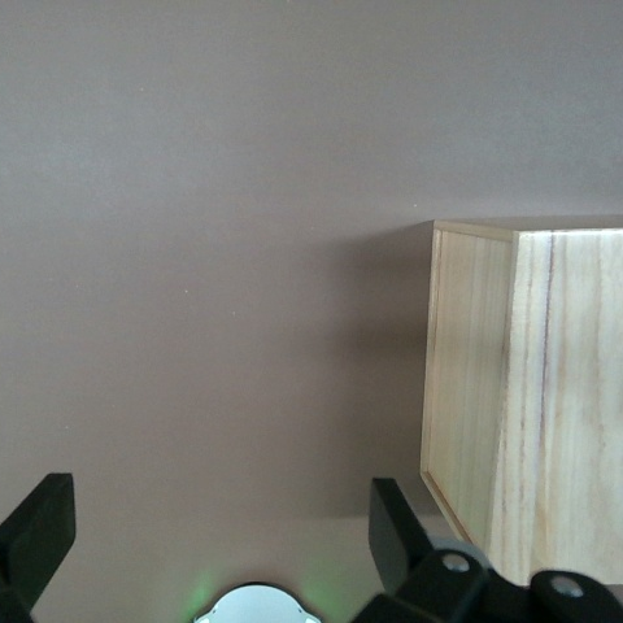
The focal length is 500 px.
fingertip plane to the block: 0.285 m
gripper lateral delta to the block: Right by 0.273 m
